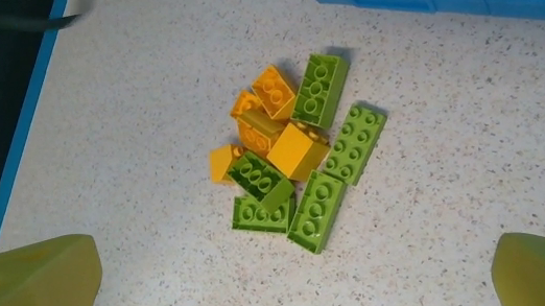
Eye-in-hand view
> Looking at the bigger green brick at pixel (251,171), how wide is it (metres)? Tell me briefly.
0.032 m, roughly.
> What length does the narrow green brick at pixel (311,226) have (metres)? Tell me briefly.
Roughly 0.063 m.
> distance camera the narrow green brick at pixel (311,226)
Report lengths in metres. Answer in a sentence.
I'd say 0.346 m.
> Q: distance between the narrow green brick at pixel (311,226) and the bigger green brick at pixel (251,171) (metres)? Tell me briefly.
Just about 0.074 m.
